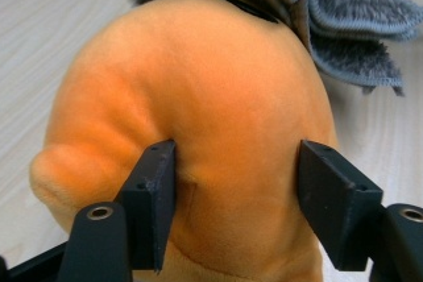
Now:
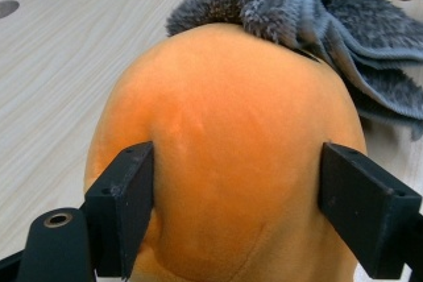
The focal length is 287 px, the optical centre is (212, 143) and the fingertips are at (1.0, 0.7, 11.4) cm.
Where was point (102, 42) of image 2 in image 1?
[78, 29]
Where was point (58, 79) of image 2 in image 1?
[31, 64]
